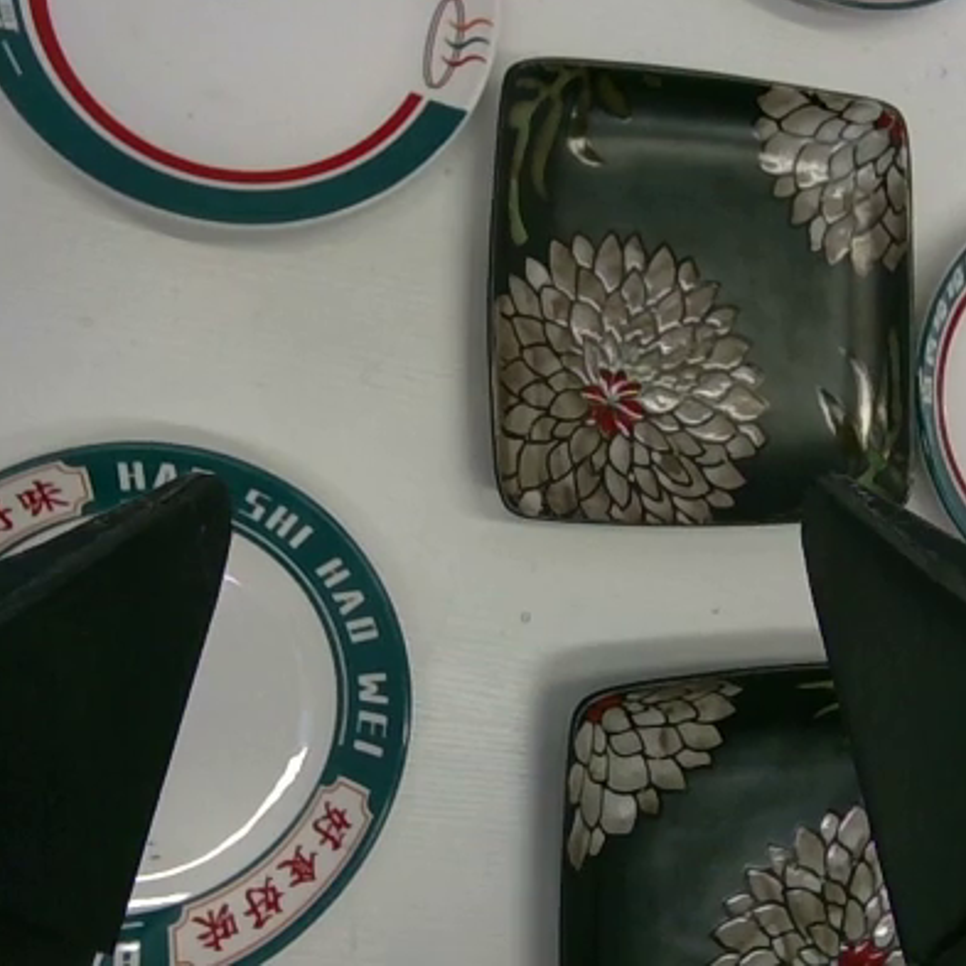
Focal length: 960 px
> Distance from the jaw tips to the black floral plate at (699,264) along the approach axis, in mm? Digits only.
221
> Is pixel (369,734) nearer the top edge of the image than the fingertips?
no
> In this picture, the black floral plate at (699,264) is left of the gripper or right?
right
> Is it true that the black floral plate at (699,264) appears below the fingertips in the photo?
no
